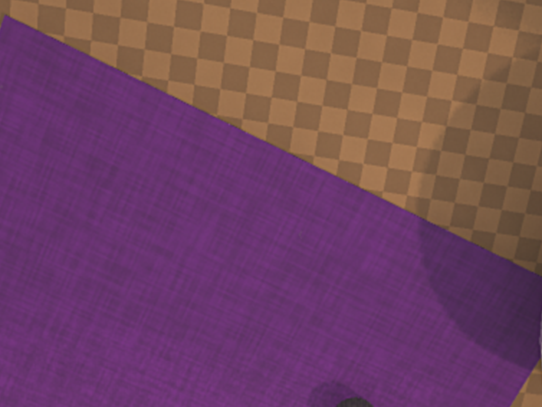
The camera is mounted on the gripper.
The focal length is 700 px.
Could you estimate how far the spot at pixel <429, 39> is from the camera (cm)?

I'd estimate 38.4 centimeters.

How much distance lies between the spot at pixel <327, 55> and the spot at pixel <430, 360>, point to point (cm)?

Best guess: 19.4 centimeters.

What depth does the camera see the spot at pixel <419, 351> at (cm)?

42.2 centimeters or so.

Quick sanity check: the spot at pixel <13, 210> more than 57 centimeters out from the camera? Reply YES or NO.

NO

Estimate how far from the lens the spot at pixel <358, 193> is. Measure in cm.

The depth is 40.1 centimeters.

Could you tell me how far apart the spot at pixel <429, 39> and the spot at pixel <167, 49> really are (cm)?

Close to 14.3 centimeters.

